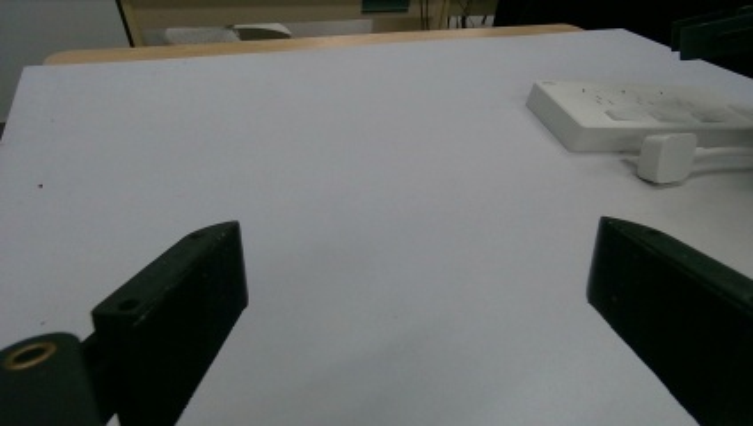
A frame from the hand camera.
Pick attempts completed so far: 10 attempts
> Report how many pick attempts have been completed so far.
10 attempts
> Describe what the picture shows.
Two black gripper fingers reach over a mostly bare white tabletop, with a white power strip and a plug on a cord at the right.
> Give me the width of the white plug located at (668, 157), please. Tell me briefly.
Probably around 1.6 inches.
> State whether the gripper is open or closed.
The gripper is open.
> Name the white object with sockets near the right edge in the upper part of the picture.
A power strip
